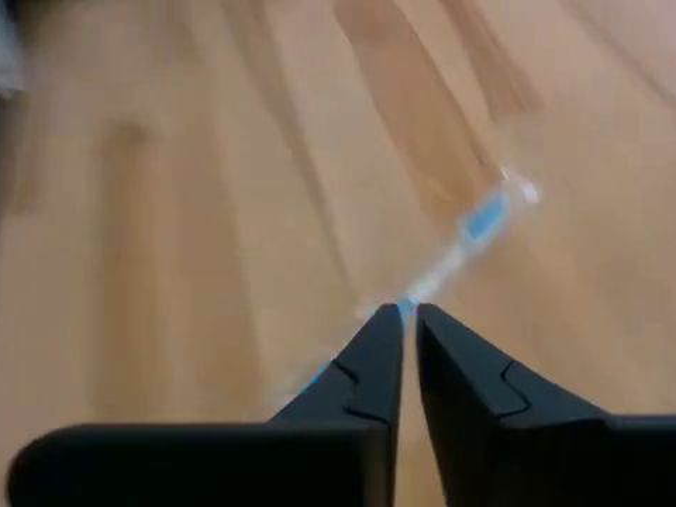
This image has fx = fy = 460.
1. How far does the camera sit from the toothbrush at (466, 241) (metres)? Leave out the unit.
0.212
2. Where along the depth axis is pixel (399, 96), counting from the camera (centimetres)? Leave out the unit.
26.8
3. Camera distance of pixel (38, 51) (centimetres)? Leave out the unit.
36.4
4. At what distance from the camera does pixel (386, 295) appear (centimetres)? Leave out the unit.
20.7
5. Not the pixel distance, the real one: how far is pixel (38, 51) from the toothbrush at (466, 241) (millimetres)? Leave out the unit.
358
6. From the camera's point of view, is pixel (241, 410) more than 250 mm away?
Nope.
